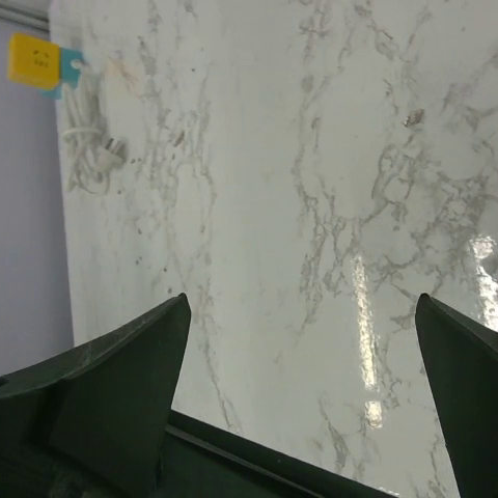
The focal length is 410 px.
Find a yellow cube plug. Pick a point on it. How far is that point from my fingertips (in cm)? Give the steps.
Where the fingertips would meet: pixel (301, 306), depth ~ 14.9 cm
Yellow cube plug: pixel (34, 57), depth ~ 62.0 cm
Forward = object depth - fingertip depth = 62.0 - 14.9 = 47.1 cm
Right of the fingertips ~ -41.8 cm
Down from the fingertips ~ -31.8 cm
Straight-line distance = sqrt(forward**2 + right**2 + down**2) = sqrt(47.1**2 + (-41.8)**2 + (-31.8)**2) = 70.5 cm
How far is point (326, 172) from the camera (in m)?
0.282
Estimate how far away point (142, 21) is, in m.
0.484
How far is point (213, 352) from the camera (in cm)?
40.1
